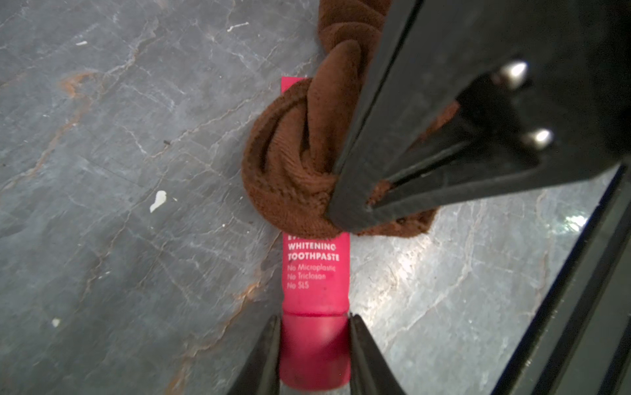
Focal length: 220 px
<question>How far does the camera sit from the bunched brown cloth located at x=290, y=164?</question>
<answer>I'd say 8.6 cm.</answer>
<question>Compared with the pink-red toothpaste tube located at x=315, y=273, is point x=205, y=101 closer to the camera?</question>
<answer>No</answer>
<question>Checking: how far is the bunched brown cloth located at x=290, y=164 from the pink-red toothpaste tube located at x=315, y=273?</question>
<answer>4.1 cm</answer>
<question>whether point x=151, y=327 is farther from the viewer than point x=68, y=15</question>
<answer>No</answer>
<question>5 cm — is point x=85, y=210 closer than that to the camera?</question>
<answer>No</answer>
